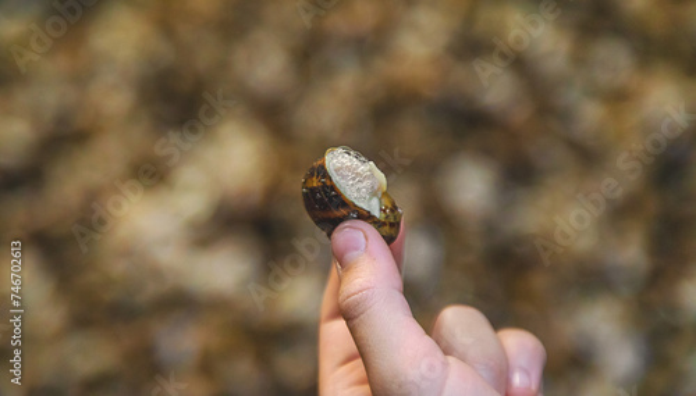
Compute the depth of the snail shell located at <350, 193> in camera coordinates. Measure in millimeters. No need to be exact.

171 mm.

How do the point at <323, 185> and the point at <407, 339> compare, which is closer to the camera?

The point at <407, 339>.

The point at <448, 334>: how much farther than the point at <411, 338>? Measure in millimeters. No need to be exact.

63 mm.

